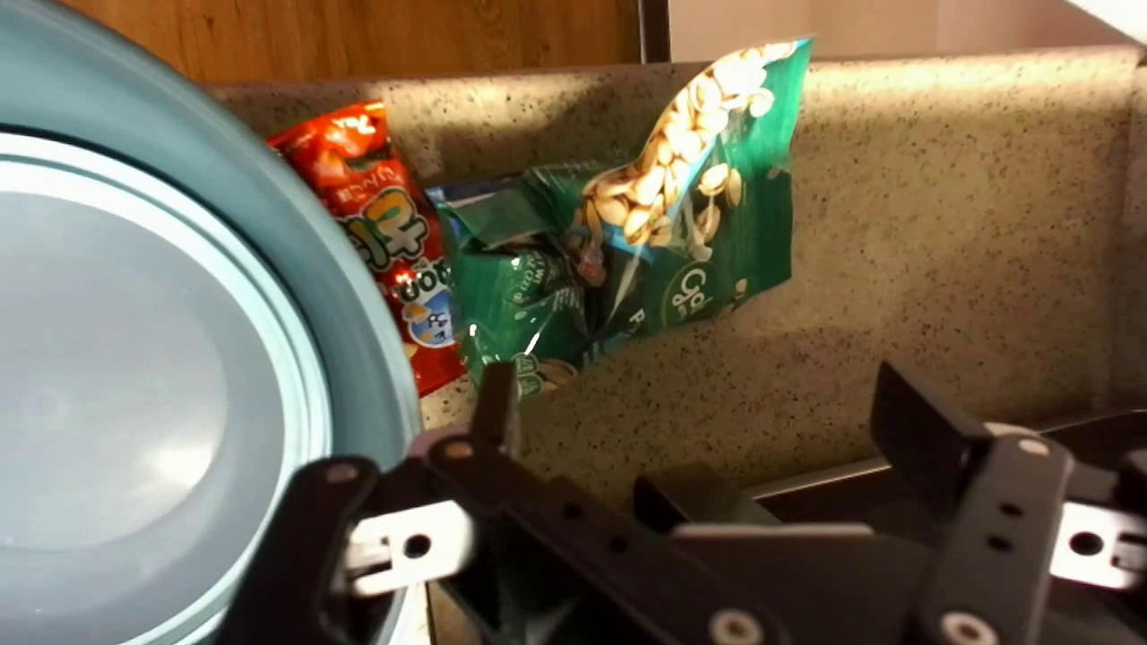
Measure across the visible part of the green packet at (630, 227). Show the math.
Real span ≈ 18.6 cm
Opposite edges: (453, 308), (788, 156)
Span in pixels = √((788 - 453)² + (308 - 156)²) = 368 px
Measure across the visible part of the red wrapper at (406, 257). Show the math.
Real span ≈ 10.9 cm
Opposite edges: (321, 116), (453, 336)
Span in pixels = √((453 - 321)² + (336 - 116)²) = 257 px
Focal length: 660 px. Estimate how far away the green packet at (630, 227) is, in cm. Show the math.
Distance = focal length · real span / span in pixels = 660 · 18.6 / 368 = 33.4 cm
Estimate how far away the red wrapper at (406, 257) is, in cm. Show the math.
Distance = focal length · real span / span in pixels = 660 · 10.9 / 257 = 28.0 cm
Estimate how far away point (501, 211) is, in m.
0.309
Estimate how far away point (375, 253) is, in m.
0.287
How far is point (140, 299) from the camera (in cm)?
25.8
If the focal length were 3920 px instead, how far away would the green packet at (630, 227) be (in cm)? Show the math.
Distance = focal length · real span / span in pixels = 3920 · 18.6 / 368 = 198.1 cm
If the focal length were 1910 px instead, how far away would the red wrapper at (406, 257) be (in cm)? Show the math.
Distance = focal length · real span / span in pixels = 1910 · 10.9 / 257 = 81.0 cm
